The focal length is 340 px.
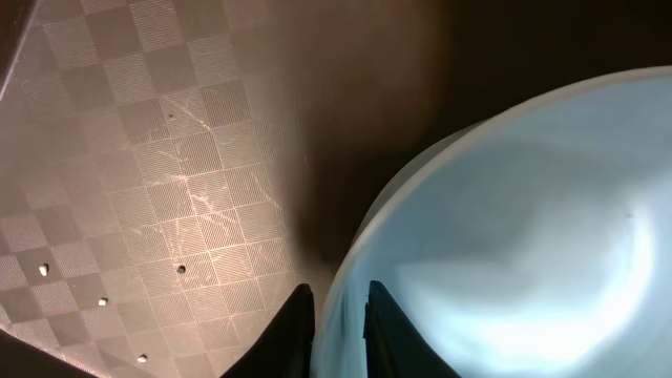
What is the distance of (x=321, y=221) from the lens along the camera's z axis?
4.27 inches

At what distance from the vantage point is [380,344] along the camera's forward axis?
63mm

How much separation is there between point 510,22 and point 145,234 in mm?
127

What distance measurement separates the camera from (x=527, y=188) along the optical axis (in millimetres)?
97

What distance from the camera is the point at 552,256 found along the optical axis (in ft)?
0.340

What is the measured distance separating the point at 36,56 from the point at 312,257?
0.098m

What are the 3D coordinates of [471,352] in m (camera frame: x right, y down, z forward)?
(0.046, 0.054, 0.111)

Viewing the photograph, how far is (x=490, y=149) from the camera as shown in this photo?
3.66 inches

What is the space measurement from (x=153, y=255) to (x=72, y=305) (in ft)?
0.117

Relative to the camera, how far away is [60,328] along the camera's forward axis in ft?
0.387

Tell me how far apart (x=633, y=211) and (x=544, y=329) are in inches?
1.78

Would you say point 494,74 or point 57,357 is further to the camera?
point 57,357

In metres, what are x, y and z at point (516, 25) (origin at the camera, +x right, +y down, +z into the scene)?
(0.051, -0.045, 0.095)

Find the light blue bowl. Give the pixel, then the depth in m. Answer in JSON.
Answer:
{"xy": [525, 211], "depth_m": 0.099}

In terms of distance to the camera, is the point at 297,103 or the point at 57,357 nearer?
the point at 297,103

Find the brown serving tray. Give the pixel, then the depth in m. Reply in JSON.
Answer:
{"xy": [159, 158], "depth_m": 0.102}

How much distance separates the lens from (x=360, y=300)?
0.099 meters

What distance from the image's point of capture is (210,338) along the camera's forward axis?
12.0cm
